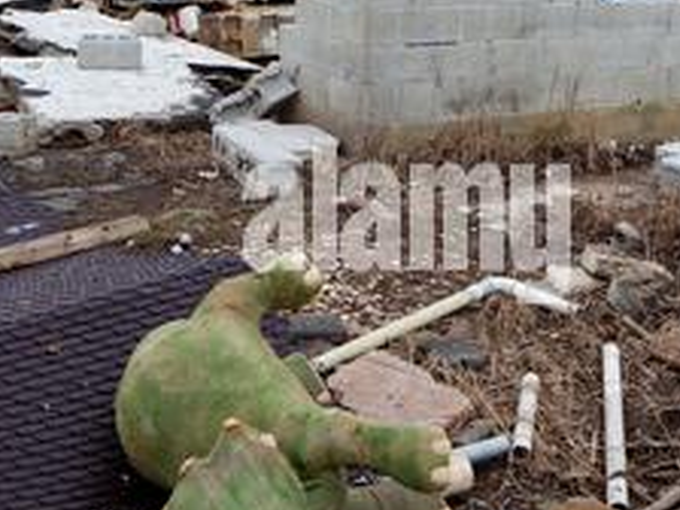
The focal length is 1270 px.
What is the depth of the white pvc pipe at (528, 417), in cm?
429.3
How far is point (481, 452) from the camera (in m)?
4.082
